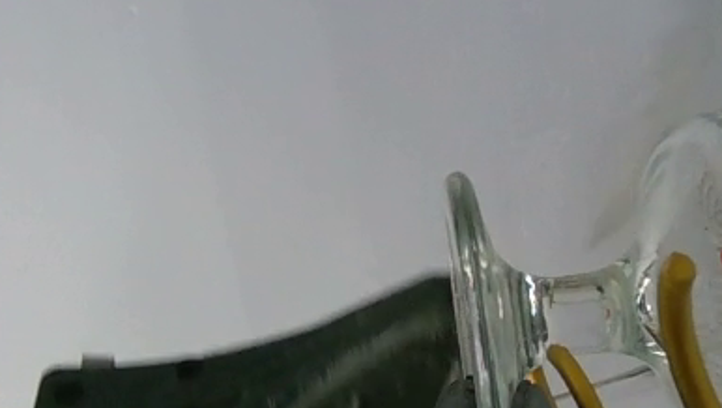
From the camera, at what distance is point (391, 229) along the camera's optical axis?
88.7 centimetres

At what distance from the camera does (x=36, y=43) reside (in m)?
0.883

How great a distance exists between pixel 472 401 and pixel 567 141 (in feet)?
2.599

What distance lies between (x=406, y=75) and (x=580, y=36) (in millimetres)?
193

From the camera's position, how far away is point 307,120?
2.894 ft

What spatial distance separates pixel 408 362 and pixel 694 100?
2.594 ft

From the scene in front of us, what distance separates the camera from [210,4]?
2.875ft

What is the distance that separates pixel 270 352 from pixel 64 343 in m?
0.760

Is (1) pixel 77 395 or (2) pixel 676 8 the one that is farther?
(2) pixel 676 8

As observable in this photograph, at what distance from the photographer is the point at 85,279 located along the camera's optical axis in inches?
35.39

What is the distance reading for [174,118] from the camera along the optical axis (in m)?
0.885

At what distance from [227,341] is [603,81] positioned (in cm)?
49.7

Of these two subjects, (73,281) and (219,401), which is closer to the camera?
(219,401)

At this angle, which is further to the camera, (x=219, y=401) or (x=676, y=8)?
(x=676, y=8)

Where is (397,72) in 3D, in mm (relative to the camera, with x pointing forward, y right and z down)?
(876, 42, -137)

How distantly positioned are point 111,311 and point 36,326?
0.077 metres

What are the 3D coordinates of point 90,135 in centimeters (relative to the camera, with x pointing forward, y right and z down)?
(88.8, -26.7, -6.6)

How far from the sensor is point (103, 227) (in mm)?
894

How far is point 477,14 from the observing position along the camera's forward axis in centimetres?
87.1

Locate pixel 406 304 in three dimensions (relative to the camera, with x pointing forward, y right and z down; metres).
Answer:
(0.185, 0.011, 0.023)

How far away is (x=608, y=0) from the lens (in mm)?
867
